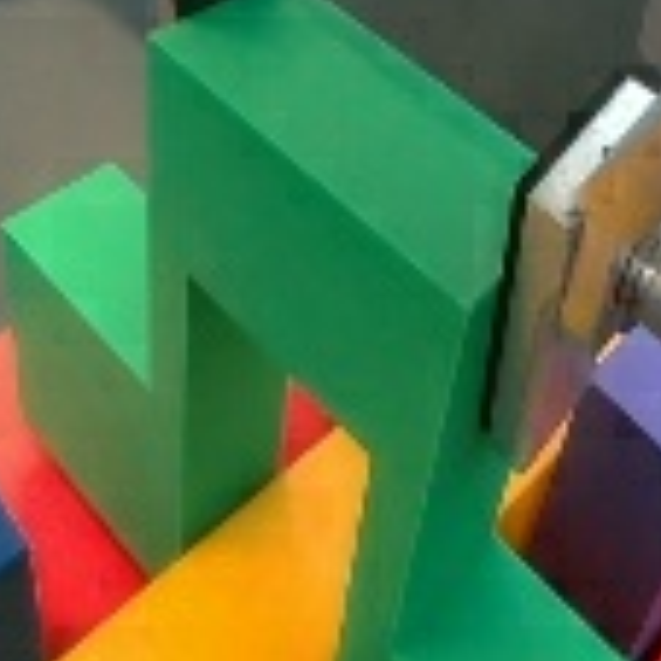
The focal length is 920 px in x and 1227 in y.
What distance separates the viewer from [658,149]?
9.8 cm

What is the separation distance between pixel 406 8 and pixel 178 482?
0.845 feet

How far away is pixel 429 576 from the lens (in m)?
0.140

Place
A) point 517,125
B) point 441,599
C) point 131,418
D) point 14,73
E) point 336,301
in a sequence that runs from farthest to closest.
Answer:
point 14,73
point 517,125
point 131,418
point 441,599
point 336,301

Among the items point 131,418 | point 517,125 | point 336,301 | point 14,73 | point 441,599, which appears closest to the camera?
point 336,301

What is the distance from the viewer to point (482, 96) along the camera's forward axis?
1.217 feet

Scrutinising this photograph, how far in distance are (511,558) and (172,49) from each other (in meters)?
0.085

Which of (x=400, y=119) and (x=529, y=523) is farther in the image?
(x=529, y=523)

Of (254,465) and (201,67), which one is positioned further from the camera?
(254,465)

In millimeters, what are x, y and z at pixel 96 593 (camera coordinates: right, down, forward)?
(-54, 46, 207)

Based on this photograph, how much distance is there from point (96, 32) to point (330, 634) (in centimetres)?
32.9

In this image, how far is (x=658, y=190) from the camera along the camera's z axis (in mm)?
100

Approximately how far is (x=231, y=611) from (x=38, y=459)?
3.10 inches

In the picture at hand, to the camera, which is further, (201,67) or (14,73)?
(14,73)

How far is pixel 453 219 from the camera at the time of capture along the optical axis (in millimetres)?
120

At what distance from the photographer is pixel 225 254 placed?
0.139 meters

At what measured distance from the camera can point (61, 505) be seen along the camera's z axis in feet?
0.721

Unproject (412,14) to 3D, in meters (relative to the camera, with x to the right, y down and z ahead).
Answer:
(0.034, -0.098, 0.388)

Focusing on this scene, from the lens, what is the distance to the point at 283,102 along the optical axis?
5.15 inches

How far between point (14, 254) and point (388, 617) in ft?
0.343

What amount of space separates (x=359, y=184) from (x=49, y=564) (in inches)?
4.95

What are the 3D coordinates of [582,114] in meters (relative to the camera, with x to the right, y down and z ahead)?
(0.029, -0.019, 0.109)

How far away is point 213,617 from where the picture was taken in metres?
0.172
